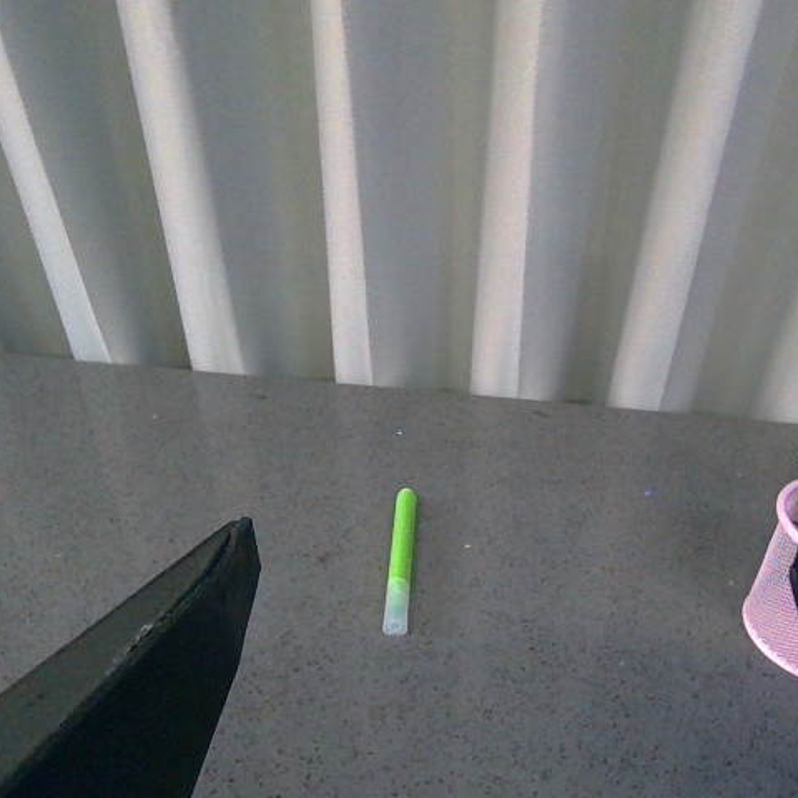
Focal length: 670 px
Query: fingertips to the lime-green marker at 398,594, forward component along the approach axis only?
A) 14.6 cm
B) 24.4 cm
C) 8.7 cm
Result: B
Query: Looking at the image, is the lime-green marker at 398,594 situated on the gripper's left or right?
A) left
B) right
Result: A
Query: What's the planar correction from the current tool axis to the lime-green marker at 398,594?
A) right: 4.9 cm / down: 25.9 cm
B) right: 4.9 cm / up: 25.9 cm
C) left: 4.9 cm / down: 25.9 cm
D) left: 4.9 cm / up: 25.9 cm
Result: C
